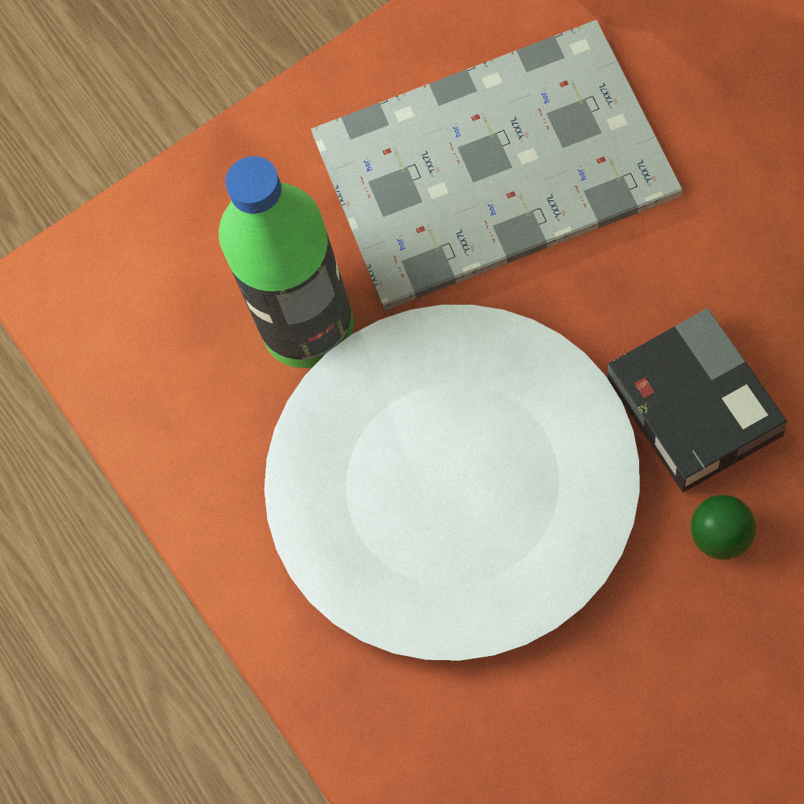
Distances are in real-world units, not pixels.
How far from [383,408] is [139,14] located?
1300 mm

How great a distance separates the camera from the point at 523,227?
1.163 meters

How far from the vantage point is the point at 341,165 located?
3.923 feet

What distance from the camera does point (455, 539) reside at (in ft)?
3.586

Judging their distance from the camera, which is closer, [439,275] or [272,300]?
[272,300]

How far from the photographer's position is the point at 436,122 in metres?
1.200

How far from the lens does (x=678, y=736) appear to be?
3.404 feet

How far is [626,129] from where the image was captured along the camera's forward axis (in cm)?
118.2

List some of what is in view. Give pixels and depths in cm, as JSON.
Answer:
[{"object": "book", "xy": [494, 164], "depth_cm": 118.3}, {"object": "plate", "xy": [452, 482], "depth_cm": 110.7}]

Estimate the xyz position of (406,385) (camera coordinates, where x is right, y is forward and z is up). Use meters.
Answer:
(0.003, 1.134, 0.011)

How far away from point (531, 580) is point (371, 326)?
200mm

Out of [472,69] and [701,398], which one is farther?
[472,69]

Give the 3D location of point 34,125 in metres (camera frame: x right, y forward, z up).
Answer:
(-0.473, 2.231, 0.356)

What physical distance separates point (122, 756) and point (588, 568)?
993 mm

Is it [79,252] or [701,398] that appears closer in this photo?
[701,398]

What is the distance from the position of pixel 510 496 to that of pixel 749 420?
0.513 feet

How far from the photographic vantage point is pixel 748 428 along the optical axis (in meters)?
1.075

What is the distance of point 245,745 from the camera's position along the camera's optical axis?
1.905 metres
